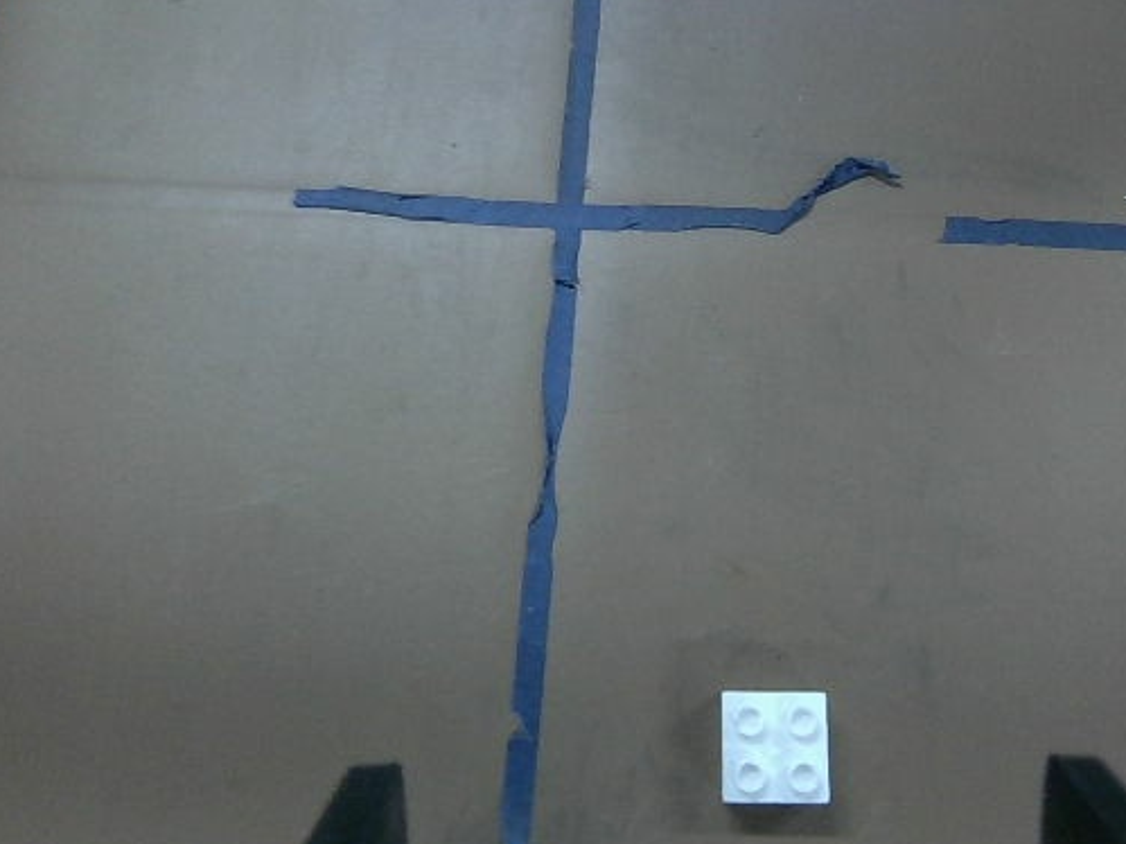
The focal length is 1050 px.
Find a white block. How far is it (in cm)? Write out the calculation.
Pixel: (775, 730)
Opposite edges: (776, 693), (776, 802)
Size in pixels = 802 - 693 = 109 px
Actual size ≈ 3.1 cm
Depth = focal length × actual size / size in pixels = 1050 × 3.1 / 109 = 29.9 cm
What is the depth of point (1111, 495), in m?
0.348
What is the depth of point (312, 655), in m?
0.345
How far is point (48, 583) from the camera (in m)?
0.354
